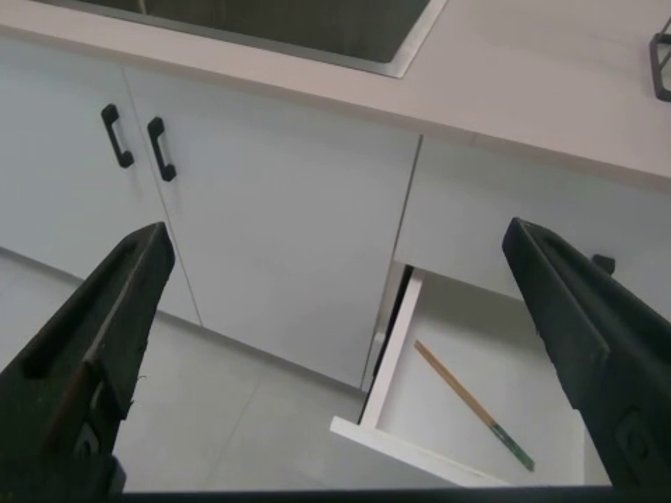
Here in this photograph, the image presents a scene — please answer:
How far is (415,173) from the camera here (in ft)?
1.680

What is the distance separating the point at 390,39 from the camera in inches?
21.81

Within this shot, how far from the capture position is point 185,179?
2.123 feet

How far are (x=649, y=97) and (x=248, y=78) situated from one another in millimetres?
441

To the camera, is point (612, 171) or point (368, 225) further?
point (368, 225)

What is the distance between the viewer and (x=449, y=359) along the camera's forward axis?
0.723 meters

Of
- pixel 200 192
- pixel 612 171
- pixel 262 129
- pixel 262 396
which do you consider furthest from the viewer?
pixel 262 396

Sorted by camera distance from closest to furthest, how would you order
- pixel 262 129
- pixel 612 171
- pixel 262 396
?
pixel 612 171 → pixel 262 129 → pixel 262 396

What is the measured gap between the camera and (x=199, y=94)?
0.525 metres

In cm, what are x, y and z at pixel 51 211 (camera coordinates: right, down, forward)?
(-55.6, -7.8, 84.7)

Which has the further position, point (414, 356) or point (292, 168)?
point (414, 356)

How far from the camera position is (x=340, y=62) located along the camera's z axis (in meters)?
0.510

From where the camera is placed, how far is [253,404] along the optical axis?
980 millimetres

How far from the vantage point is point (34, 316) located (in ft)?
3.465

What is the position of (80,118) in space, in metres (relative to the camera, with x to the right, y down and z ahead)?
(-0.367, -0.192, 0.627)

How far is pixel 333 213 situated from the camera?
0.596m

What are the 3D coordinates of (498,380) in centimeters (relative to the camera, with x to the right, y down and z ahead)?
(24.4, 19.6, 70.9)

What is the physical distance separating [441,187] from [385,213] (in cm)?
8.0

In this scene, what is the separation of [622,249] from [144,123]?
0.588m

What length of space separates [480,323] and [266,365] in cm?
49.9

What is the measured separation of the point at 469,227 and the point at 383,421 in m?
0.301

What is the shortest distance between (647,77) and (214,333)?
3.035 ft

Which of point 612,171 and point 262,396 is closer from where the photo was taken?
point 612,171
